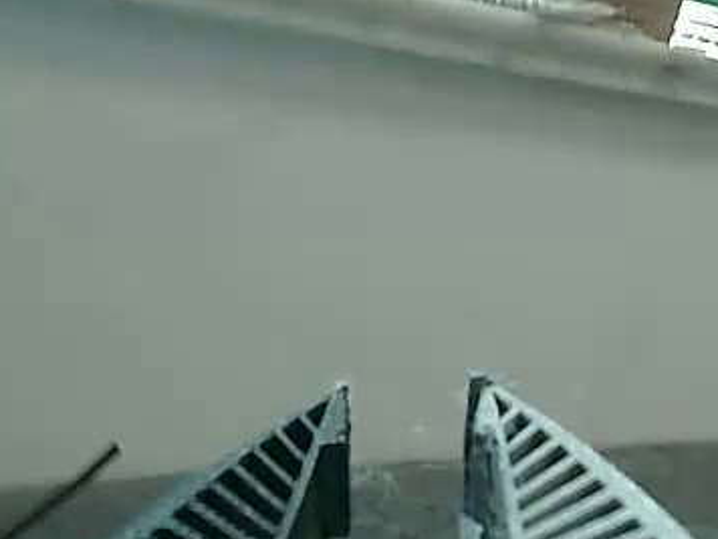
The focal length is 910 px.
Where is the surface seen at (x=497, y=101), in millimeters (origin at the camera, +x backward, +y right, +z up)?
(-520, 79, 96)

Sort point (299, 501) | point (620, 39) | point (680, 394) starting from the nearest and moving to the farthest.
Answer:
point (299, 501) → point (620, 39) → point (680, 394)

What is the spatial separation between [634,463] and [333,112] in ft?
1.081

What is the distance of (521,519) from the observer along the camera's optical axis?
0.095 m

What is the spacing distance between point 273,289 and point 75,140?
0.127 meters

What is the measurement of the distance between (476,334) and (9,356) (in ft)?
0.862

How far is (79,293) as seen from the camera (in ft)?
1.508

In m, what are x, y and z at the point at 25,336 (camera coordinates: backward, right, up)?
(-0.455, -0.163, -0.033)

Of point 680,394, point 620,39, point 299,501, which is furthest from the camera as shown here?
point 680,394

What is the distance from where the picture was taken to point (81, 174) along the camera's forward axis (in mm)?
445

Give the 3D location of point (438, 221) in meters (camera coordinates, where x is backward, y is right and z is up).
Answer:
(-0.525, 0.046, 0.028)

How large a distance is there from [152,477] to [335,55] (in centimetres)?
24.6

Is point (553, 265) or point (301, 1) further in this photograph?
point (553, 265)

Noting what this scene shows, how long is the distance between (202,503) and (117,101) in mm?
368

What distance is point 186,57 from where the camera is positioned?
44.9 centimetres

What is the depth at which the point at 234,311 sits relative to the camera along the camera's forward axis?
493mm

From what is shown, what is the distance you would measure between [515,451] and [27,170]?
37.7cm

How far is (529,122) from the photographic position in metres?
0.531

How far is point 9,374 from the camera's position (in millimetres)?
457

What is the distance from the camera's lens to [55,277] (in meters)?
0.453

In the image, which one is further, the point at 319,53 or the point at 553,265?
the point at 553,265

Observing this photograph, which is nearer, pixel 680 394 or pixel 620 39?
pixel 620 39

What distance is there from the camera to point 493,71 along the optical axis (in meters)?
0.513
